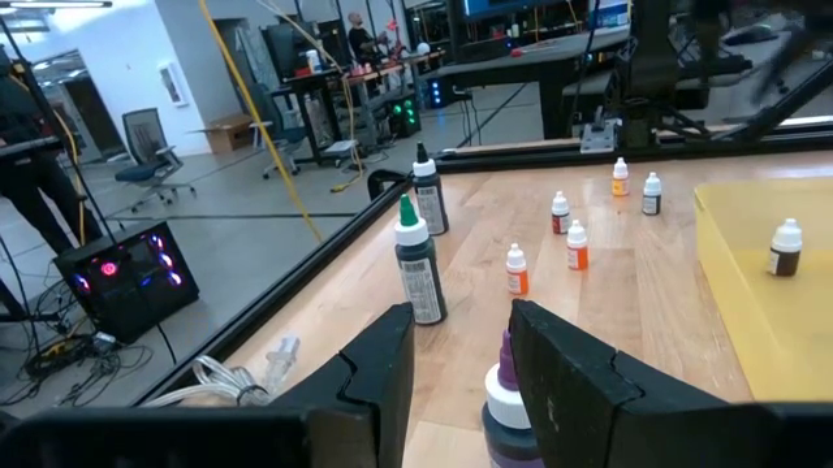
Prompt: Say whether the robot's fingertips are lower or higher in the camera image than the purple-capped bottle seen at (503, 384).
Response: Higher.

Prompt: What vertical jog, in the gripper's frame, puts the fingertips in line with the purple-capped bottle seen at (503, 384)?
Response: Down 8.8 cm.

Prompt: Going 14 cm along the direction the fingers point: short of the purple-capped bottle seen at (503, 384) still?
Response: No.

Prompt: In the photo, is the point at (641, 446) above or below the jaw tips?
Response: Below.

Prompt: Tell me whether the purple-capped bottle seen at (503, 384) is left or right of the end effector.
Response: Right.

